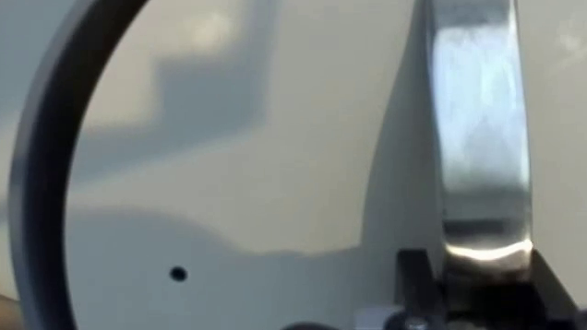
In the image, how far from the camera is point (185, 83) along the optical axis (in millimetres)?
175

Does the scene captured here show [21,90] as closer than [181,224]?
No

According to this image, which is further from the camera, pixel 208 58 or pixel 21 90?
pixel 21 90

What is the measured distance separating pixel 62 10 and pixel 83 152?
0.428ft

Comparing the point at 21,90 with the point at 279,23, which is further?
the point at 21,90

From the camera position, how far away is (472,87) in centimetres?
15.4

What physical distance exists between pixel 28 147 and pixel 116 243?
38 mm

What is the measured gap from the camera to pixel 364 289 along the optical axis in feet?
0.591

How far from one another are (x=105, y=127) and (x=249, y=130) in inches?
1.43

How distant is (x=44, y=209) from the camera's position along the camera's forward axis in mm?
196

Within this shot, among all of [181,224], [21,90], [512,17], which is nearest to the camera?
[512,17]

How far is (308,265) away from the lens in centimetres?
17.9

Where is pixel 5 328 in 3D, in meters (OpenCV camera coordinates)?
(-0.126, 0.072, 0.302)

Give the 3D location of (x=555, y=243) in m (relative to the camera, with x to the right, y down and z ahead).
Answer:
(0.071, 0.021, 0.177)

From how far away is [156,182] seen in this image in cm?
17.8

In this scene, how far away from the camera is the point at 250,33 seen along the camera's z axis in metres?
0.173

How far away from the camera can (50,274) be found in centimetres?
20.0

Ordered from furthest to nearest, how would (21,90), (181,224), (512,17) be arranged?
(21,90) > (181,224) > (512,17)

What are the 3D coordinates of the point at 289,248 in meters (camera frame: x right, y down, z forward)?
(-0.001, 0.022, 0.179)

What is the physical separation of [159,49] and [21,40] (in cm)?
14.0

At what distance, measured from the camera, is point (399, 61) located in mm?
172

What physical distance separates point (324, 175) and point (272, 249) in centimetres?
2.4

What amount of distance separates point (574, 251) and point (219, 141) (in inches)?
3.91
